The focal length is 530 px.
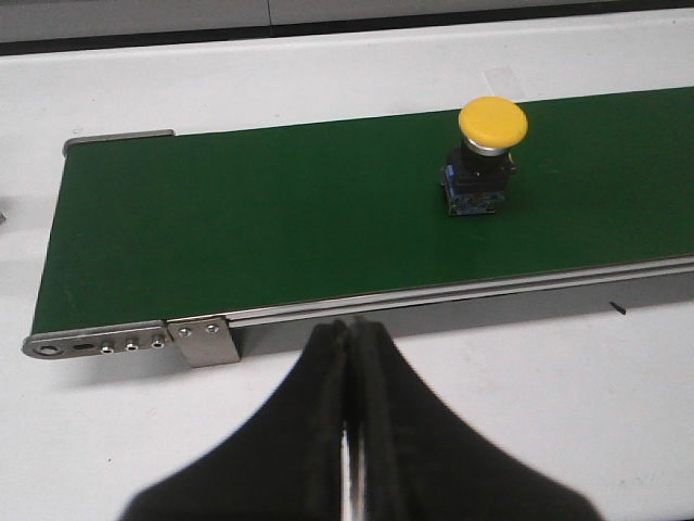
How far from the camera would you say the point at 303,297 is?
319mm

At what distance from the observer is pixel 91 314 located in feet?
1.022

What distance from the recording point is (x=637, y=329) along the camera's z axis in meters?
0.384

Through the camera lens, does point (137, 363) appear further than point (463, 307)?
No

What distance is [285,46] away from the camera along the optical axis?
21.92 inches

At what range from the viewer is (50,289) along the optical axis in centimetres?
32.1

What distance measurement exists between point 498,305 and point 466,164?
126mm

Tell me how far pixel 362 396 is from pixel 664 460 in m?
0.333

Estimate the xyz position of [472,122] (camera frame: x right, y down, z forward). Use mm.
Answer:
(70, -64, 298)

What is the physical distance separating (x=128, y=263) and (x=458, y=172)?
211 mm

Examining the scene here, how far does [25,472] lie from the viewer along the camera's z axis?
330 mm

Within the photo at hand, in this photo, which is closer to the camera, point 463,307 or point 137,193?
point 137,193

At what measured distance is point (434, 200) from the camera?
36.0 cm

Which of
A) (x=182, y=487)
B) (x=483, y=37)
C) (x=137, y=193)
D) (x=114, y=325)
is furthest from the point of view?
(x=483, y=37)

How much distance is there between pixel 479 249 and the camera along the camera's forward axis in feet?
1.107

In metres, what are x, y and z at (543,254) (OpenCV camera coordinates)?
(0.123, 0.011, 0.335)

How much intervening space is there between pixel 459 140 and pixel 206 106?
250 mm

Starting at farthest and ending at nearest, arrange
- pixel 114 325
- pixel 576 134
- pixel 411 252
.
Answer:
pixel 576 134 → pixel 411 252 → pixel 114 325

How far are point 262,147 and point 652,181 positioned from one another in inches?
10.74

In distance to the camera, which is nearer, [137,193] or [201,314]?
[201,314]

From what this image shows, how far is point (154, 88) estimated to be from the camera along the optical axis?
0.519 meters

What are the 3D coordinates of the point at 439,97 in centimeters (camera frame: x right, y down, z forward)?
(8.9, -13.5, 51.8)

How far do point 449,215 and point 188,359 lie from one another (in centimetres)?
19.7
